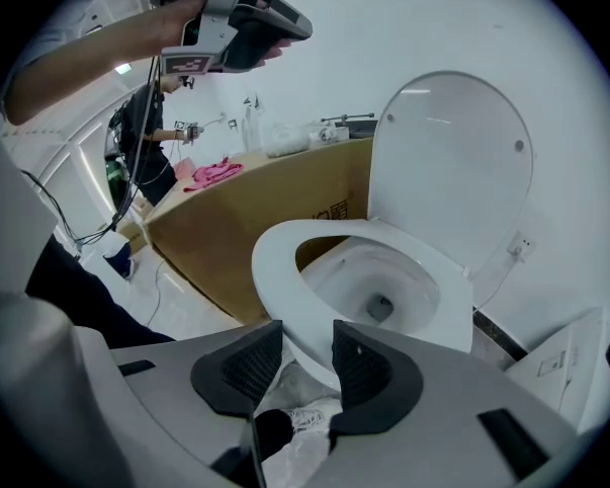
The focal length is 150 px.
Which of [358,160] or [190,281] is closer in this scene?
[190,281]

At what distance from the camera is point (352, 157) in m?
0.433

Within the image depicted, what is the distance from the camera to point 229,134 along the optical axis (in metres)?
2.082

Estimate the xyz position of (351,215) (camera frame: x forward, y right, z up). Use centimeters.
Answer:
(55.2, 17.3, 10.8)

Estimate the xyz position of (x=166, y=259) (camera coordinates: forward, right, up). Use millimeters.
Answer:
(290, -331, -36)

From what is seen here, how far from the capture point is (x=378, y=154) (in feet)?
1.125

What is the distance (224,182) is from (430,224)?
48.1cm

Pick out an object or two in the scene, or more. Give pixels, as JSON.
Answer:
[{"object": "toilet seat", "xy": [278, 285]}, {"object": "upright lid", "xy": [451, 163]}]

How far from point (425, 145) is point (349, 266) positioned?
36.5 centimetres

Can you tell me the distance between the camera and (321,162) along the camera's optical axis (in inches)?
15.40

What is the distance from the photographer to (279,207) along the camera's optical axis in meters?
0.391

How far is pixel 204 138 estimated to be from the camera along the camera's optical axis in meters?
2.225

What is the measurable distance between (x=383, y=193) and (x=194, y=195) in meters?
0.462

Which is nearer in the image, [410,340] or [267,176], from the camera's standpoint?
[410,340]

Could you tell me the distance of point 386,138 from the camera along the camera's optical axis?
0.995 feet

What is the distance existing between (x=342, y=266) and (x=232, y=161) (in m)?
0.619

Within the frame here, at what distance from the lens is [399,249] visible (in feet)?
1.108

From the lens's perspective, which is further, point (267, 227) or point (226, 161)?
point (226, 161)
